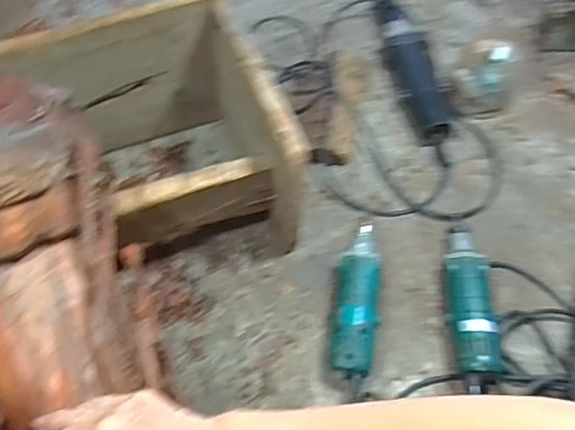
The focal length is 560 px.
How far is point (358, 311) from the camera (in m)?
0.689
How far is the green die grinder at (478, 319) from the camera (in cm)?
70.4
